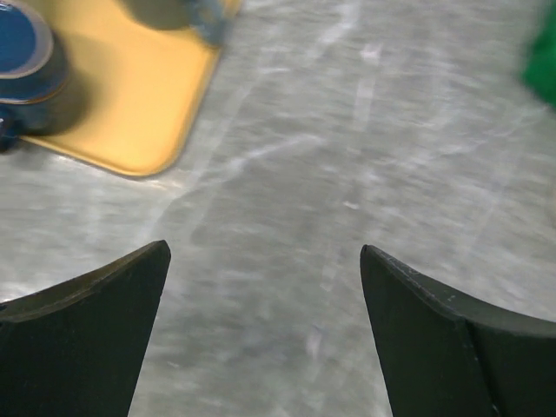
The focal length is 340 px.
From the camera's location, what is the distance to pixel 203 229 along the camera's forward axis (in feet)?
0.979

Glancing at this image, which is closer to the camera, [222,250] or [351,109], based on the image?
[222,250]

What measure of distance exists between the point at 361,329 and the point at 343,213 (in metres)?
0.117

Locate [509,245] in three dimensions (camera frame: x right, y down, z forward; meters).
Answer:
(0.272, 0.041, 0.393)

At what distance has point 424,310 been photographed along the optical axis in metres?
0.084

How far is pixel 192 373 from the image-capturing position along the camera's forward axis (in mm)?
290

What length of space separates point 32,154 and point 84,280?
22.4 centimetres

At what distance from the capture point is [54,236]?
0.873 feet

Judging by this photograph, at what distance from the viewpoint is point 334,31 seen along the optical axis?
344 millimetres

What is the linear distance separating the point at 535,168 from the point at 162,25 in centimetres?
44.4

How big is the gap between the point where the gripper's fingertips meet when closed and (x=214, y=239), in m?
0.159

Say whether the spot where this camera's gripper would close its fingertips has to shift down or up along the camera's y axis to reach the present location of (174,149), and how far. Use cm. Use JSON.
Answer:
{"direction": "up", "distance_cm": 6.9}

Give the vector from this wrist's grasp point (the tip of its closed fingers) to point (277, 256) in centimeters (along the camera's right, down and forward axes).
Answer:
(0.7, 2.5, 16.6)

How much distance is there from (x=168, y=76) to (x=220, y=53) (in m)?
0.053

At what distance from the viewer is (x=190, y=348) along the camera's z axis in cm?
29.0

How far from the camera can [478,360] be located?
0.062m

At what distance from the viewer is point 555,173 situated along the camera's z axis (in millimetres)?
419

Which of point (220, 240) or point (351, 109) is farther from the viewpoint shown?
point (351, 109)

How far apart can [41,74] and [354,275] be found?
0.967 ft

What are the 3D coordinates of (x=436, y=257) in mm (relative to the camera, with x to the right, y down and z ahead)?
(172, 50, 364)

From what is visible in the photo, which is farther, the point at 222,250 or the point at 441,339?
the point at 222,250

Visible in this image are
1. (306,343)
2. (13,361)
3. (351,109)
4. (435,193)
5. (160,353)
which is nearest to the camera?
(13,361)

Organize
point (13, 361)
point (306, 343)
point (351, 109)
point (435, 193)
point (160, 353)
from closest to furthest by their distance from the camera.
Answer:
point (13, 361), point (160, 353), point (306, 343), point (351, 109), point (435, 193)

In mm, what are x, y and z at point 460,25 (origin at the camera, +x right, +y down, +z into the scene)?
(212, -214, 389)

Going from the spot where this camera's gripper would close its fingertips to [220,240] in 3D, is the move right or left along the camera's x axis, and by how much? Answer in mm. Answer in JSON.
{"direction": "left", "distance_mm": 44}

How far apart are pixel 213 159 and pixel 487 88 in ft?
1.095

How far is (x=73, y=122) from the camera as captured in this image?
0.271m
